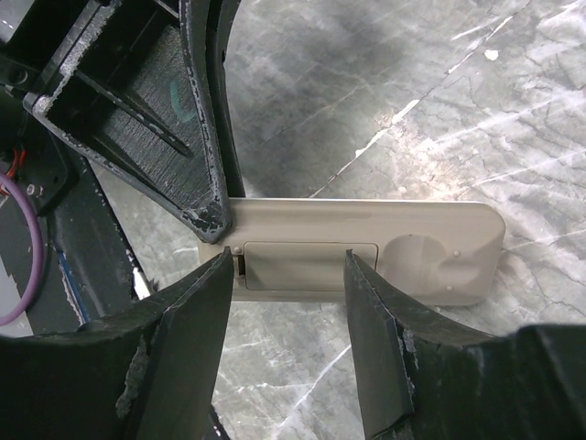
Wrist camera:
What's the camera's distance to point (356, 35)? Measure in millimeters. No need to be exact.
221

Can you see whether point (329, 21) or point (265, 234) is farther from the camera?
point (329, 21)

Check the photo: how much farther is point (292, 179) than point (144, 384)? Measure in millimeters. No need to be exact.
157

Which is nearer to the camera, would you say: point (511, 310) or point (195, 306)?
point (195, 306)

Please determine how far apart point (292, 179) and point (329, 21) are. Measure in millimeters. No need to be exact.
105

Checking: how far is point (265, 234) from point (511, 310)? Measure in millimeters. No need to be exact.
121

Estimate how far point (144, 384) lies from point (195, 306) in the physical scene. Measure in millimeters. No need to be exact.
32

